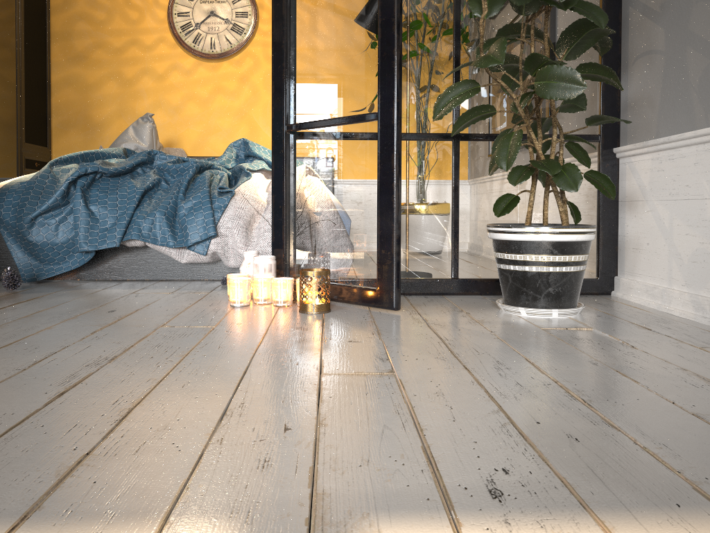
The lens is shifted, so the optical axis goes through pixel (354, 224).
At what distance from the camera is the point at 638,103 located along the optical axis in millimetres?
2335

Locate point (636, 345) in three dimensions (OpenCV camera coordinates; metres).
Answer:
(0.72, 0.31, 1.56)

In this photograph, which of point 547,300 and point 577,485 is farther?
point 547,300

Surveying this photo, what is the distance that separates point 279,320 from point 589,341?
0.90m

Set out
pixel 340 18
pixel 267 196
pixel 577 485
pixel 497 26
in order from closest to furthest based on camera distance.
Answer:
pixel 577 485, pixel 340 18, pixel 497 26, pixel 267 196

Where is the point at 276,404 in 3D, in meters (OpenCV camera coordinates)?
(-0.14, 0.32, 1.08)

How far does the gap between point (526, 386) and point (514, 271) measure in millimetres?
838

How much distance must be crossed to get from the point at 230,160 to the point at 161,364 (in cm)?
215

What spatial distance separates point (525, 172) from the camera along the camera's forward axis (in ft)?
6.61

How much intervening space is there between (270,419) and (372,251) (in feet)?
3.74

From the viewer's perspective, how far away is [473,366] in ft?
4.40

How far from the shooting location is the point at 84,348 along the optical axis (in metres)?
1.51

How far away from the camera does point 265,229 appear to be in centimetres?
278

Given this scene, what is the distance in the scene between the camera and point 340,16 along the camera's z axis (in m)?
2.19

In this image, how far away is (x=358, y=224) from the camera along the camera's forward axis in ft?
7.04

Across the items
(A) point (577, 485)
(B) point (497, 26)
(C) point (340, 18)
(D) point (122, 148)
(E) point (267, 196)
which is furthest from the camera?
(D) point (122, 148)

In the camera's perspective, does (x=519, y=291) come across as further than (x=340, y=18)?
No

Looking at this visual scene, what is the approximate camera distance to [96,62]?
500cm

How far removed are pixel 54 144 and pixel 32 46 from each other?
2.57ft

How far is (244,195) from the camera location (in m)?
2.88

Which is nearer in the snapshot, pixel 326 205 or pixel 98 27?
pixel 326 205

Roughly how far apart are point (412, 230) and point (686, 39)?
45.7 inches

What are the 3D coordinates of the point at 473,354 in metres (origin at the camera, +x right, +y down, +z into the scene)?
(0.28, 0.31, 1.45)
